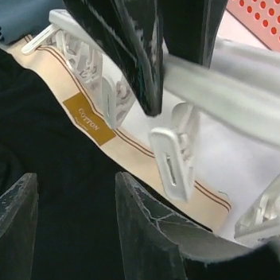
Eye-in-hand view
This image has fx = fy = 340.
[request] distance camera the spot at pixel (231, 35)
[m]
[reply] 0.455m
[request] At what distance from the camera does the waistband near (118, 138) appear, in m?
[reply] 0.323m
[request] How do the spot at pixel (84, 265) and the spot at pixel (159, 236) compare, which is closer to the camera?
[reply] The spot at pixel (159, 236)
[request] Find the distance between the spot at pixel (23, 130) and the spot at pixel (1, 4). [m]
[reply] 0.176m
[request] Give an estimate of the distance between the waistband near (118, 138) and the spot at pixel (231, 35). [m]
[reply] 0.228m
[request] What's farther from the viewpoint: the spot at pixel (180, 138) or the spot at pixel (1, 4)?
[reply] The spot at pixel (1, 4)
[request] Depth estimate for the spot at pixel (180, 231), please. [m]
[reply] 0.086m
